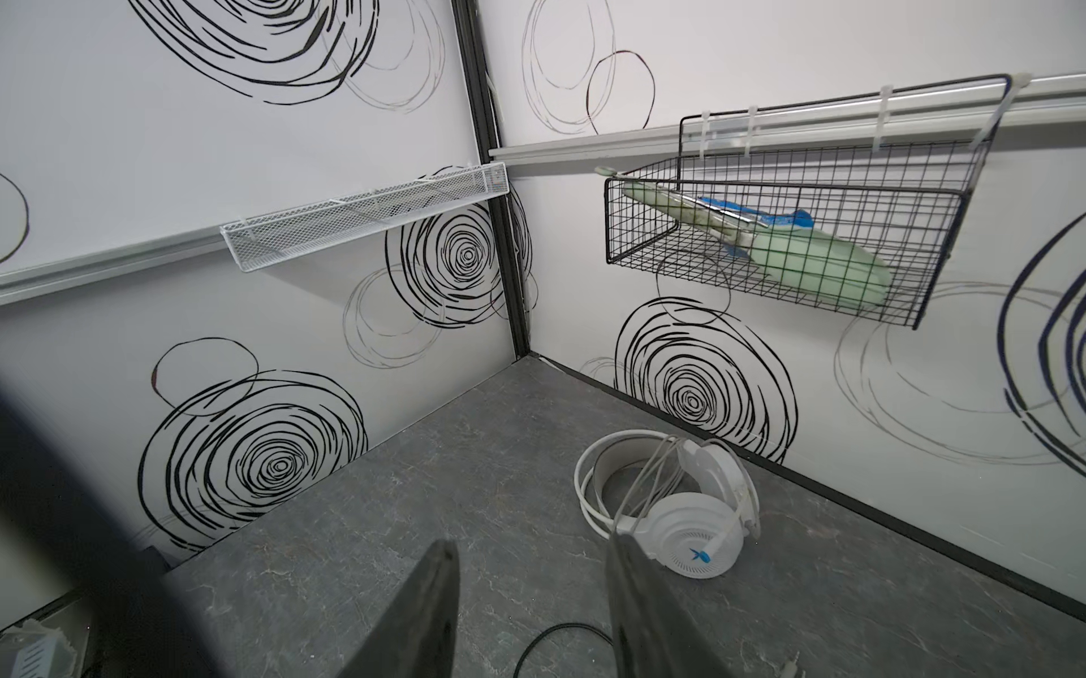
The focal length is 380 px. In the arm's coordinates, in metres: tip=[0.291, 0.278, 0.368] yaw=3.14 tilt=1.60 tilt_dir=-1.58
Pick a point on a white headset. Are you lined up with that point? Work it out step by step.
White headset: at (688, 529)
Going straight down, the gripper lands: below the image
Error right in the image ≈ 0.131 m
Error up in the image ≈ 0.208 m
Image right, in the arm's axes = (cos(yaw), sin(yaw)) = (cos(3.14), sin(3.14)) = (-1.000, 0.002)
Image up, in the arm's axes = (-sin(yaw), cos(yaw)) = (-0.002, -1.000)
Move = error right * image right + error up * image up = 0.131 * (-1.000, 0.002) + 0.208 * (-0.002, -1.000) = (-0.131, -0.208) m
Goal = tip + move = (0.291, 0.278) + (-0.131, -0.208) = (0.160, 0.070) m
Distance to move = sqrt((-0.131)^2 + (-0.208)^2) = 0.246 m
Lined up (within 0.02 m)? 0.246 >= 0.02, so no
